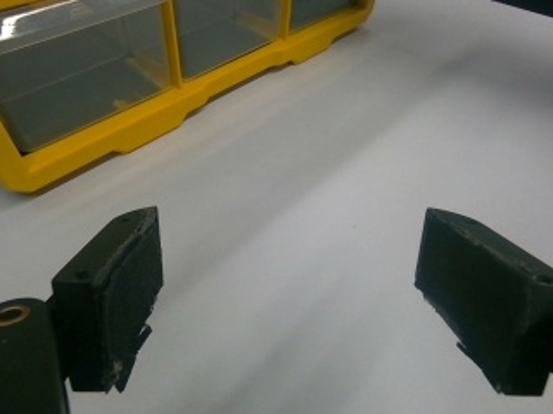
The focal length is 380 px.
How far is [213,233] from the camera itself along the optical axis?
0.232m

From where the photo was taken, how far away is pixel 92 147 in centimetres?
24.3

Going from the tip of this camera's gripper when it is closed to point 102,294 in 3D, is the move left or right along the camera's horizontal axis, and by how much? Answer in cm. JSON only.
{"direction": "left", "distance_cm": 3.4}

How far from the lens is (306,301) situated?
0.686ft

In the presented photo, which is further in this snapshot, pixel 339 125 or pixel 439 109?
pixel 439 109

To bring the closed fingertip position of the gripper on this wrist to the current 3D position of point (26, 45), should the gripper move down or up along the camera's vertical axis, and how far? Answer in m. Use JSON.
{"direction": "up", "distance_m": 0.089}

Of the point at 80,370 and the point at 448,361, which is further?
the point at 448,361

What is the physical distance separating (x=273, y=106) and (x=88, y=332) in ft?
0.921

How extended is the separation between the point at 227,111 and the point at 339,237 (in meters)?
0.148

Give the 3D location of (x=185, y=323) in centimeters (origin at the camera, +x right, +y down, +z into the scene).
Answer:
(-4.8, 6.1, 19.5)

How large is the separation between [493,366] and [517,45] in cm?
46.5

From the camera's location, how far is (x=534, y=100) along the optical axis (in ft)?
1.171

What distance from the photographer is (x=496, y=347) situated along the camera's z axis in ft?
0.250

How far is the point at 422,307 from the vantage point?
0.699ft

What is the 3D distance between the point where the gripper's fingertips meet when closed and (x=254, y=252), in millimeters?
116

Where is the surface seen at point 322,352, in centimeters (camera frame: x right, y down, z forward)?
(2.3, 7.4, 19.2)

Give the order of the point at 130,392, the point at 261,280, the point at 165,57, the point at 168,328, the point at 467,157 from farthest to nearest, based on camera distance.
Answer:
the point at 467,157 → the point at 165,57 → the point at 261,280 → the point at 168,328 → the point at 130,392

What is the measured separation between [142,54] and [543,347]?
0.848 feet

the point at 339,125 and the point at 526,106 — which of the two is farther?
the point at 526,106

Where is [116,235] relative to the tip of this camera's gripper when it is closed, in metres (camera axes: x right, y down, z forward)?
(-0.038, -0.001, -0.034)

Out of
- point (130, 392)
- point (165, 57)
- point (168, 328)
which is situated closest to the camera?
point (130, 392)

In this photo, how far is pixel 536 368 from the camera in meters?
0.073

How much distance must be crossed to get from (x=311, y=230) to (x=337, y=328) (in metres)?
0.065

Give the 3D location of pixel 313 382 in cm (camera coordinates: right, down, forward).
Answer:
(1.8, 8.5, 18.2)

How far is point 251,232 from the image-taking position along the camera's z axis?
0.236 metres

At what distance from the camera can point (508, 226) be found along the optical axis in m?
0.256

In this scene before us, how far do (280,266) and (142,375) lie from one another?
93 mm
